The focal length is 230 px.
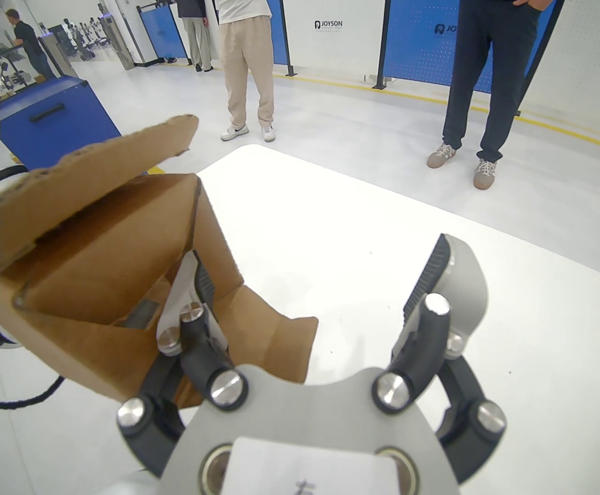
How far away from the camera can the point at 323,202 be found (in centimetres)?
51.3

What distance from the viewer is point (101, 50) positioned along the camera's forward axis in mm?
4070

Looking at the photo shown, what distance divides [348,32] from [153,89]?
2950 mm

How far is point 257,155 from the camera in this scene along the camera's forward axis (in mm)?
665

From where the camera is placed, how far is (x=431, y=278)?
91mm

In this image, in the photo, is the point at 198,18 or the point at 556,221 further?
the point at 198,18

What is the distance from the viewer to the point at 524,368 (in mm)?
278

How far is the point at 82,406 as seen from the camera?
0.28 m

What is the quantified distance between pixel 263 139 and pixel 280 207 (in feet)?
5.62

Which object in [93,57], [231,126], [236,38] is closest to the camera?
[236,38]

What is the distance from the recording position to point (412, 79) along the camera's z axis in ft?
8.13

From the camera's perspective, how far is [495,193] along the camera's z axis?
1.37 m

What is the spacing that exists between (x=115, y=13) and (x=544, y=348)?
6460 millimetres

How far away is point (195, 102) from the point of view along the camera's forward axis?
2750 millimetres

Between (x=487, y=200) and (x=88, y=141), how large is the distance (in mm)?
2136

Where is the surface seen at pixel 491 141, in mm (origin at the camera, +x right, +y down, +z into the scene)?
(1118, -550, 1328)

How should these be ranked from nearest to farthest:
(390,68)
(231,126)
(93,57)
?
(231,126), (390,68), (93,57)

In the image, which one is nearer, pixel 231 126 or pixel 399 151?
pixel 399 151

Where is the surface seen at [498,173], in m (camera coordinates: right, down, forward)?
(1.305, -0.401, 1.496)

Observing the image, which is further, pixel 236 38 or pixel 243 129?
pixel 243 129

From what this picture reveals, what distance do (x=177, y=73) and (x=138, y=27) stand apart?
1.29m

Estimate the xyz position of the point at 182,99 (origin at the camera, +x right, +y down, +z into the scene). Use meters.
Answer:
(-1.646, -1.759, 2.862)
